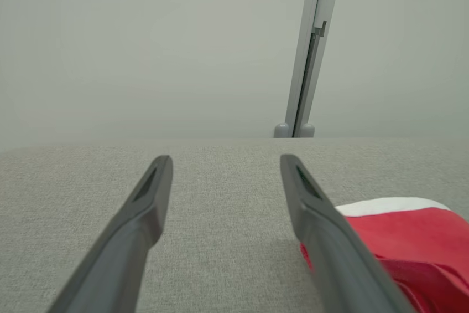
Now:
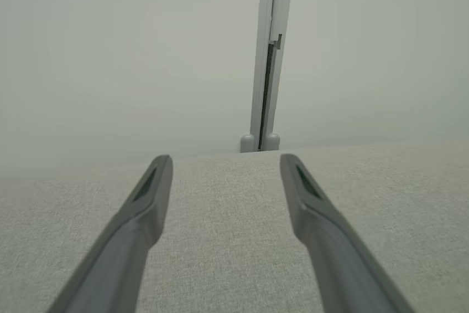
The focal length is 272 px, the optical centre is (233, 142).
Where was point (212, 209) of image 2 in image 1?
[261, 186]
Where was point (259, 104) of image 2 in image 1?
[296, 92]
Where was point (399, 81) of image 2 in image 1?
[445, 75]
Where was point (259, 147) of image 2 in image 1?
[293, 134]
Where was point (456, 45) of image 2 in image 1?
out of view
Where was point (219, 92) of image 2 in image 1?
[257, 77]
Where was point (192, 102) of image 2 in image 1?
[230, 86]
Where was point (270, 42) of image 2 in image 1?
[313, 30]
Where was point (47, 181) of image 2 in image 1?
[100, 151]
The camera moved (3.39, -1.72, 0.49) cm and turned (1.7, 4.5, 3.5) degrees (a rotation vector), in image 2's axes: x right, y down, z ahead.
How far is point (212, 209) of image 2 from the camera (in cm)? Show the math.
Match in image 1: (261, 186)
Lens distortion: small
Without the rotation = (261, 186) rotated by (-1.7, -4.5, -3.5) degrees = (243, 193)
Shift in x = 243 - 212 = 31 px
Pixels from centre = 243 - 233 = 10 px
Depth = (focal length * move right - pixels from centre * move ahead) / shift = (272 * 3.39 - 10 * 0.49) / 31 = (922.08 - 4.9) / 31 = 917.18 / 31 = 29.6 cm
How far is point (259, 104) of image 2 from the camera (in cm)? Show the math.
Match in image 1: (296, 92)
Lens distortion: small
Without the rotation = (296, 92) rotated by (-1.7, -4.5, -3.5) degrees = (271, 98)
Shift in x = 271 - 259 = 12 px
Pixels from centre = 271 - 233 = 38 px
Depth = (focal length * move right - pixels from centre * move ahead) / shift = (272 * 3.39 - 38 * 0.49) / 12 = (922.08 - 18.62) / 12 = 903.46 / 12 = 75.3 cm
